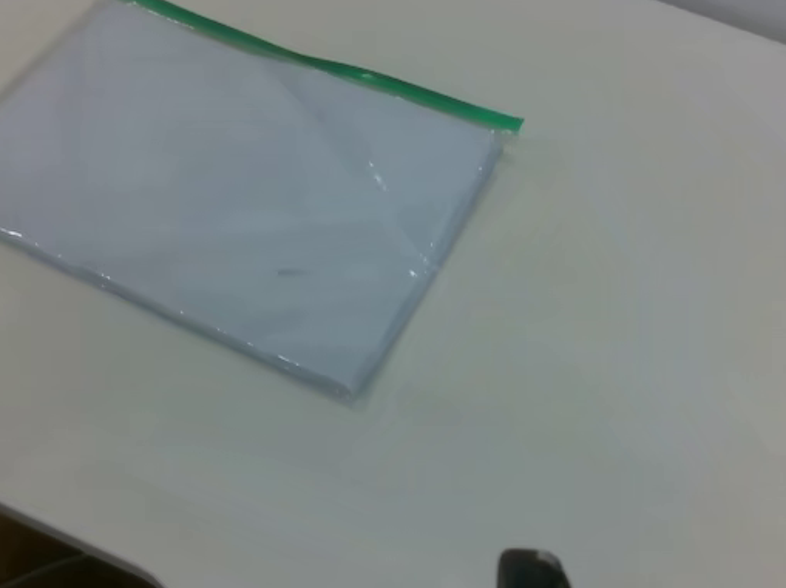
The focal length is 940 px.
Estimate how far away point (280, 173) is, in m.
0.61
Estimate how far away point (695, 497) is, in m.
0.51
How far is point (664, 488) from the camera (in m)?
0.51
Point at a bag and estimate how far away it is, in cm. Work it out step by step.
Position in the image: (223, 196)
Endpoints: (27, 72), (442, 264)
Size in pixels = √((442 - 27)² + (264 - 72)²) = 457 px
Actual size ≈ 31.3 cm
Distance from the camera = focal length × actual size / size in pixels = 940 × 31.3 / 457 = 64.4 cm
